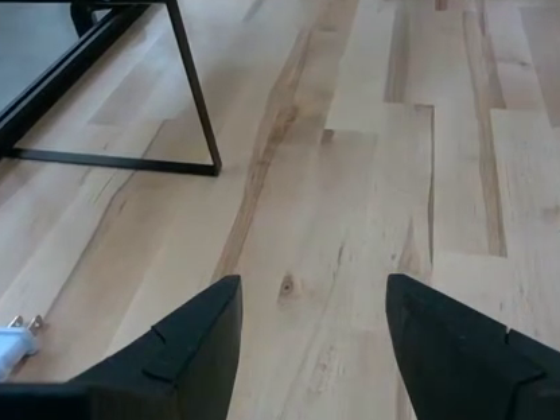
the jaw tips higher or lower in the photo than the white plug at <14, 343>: higher
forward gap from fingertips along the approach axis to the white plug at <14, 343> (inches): 3.9
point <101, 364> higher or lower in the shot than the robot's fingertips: lower
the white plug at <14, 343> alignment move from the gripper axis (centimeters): left: 15.3, down: 9.1
